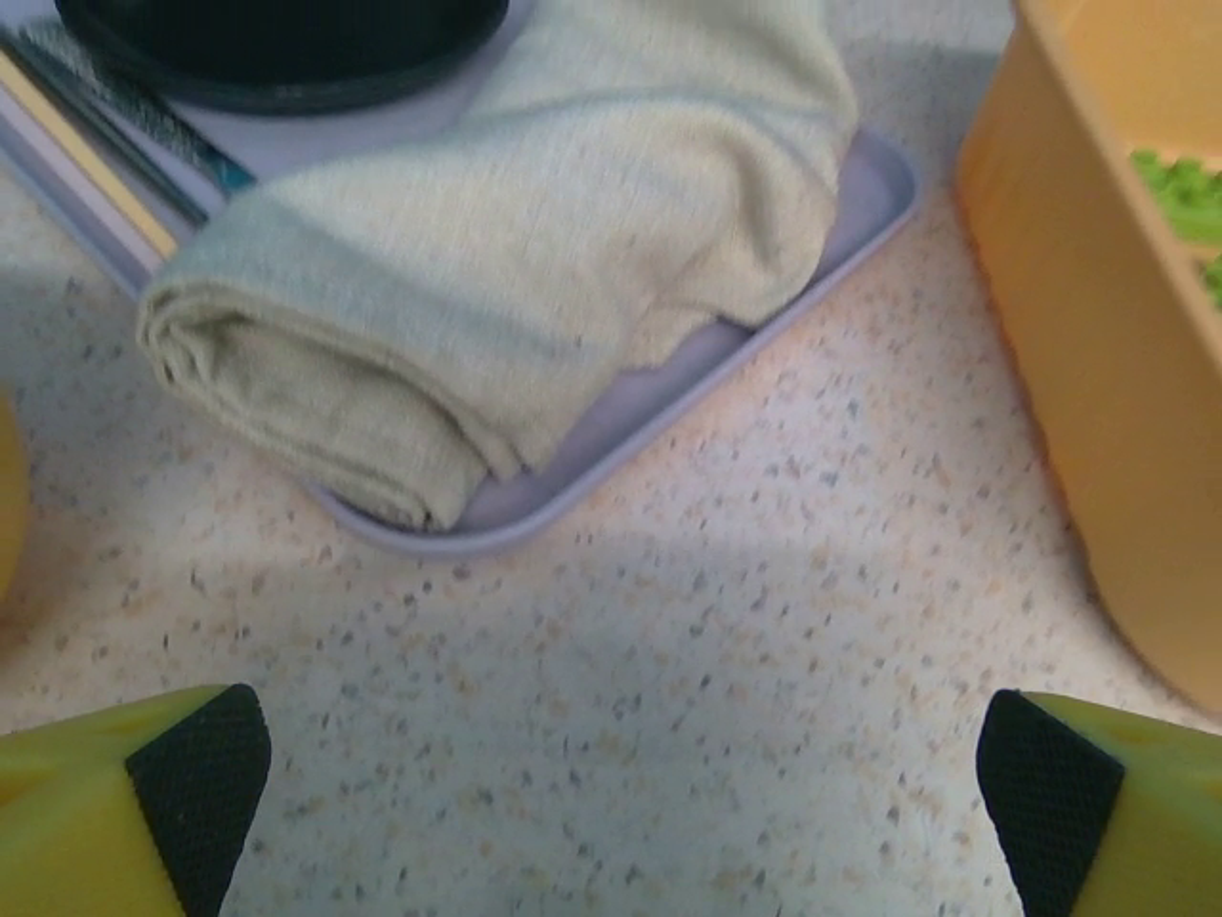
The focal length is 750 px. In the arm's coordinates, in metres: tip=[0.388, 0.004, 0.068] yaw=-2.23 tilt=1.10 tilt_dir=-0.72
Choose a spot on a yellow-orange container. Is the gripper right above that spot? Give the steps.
Yellow-orange container: at (1110, 316)
Spot straight below the gripper: (585, 818)
Error right in the picture ~ 0.114 m
Error up in the picture ~ 0.100 m
Picture right, in the arm's axes = (cos(yaw), sin(yaw)) = (cos(-2.23), sin(-2.23)) = (-0.612, -0.790)
Picture up, in the arm's axes = (-sin(yaw), cos(yaw)) = (0.790, -0.612)
Move = error right * picture right + error up * picture up = 0.114 * (-0.612, -0.790) + 0.100 * (0.790, -0.612) = (0.009, -0.151) m
Goal = tip + move = (0.388, 0.004) + (0.009, -0.151) = (0.397, -0.147) m
Distance to move = sqrt(0.009**2 + (-0.151)**2) = 0.151 m
Lined up (within 0.02 m)? 0.151 >= 0.02, so no
